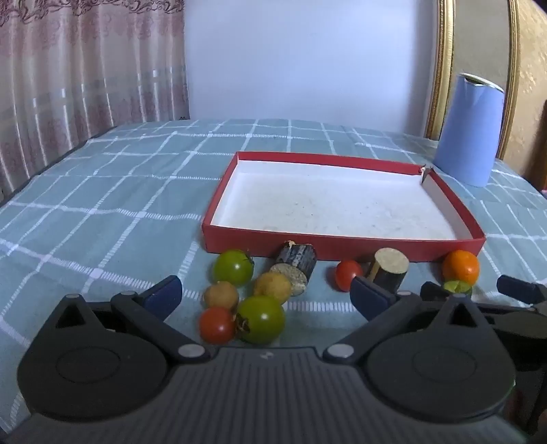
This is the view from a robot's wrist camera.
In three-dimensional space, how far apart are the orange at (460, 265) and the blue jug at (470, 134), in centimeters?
36.1 cm
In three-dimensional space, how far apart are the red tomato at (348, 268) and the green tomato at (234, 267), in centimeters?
9.5 cm
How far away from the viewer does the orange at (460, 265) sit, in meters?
0.190 m
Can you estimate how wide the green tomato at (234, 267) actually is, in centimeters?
3.2 cm
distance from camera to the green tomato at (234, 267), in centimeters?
19.6 cm
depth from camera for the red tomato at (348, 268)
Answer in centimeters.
20.4 cm
